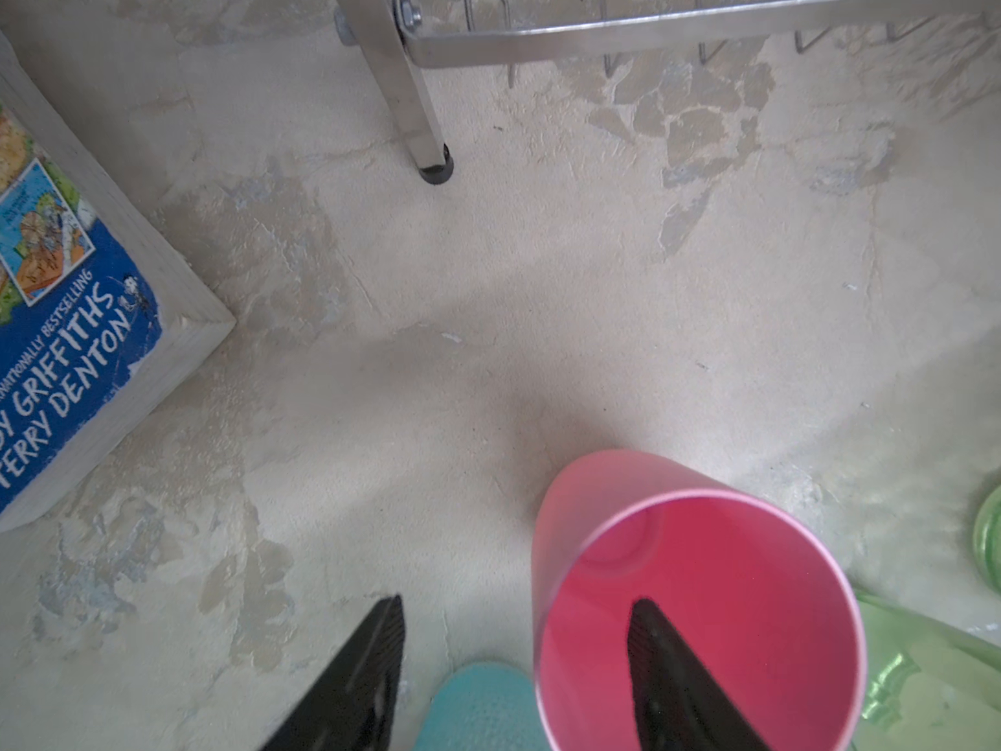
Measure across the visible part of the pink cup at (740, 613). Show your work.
Physical span: about 7.8 cm
Edges: (533, 613), (858, 613)
Apparent span = 858 - 533 = 325 px
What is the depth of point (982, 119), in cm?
20.4
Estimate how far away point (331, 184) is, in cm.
20.1
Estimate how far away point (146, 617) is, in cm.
20.4
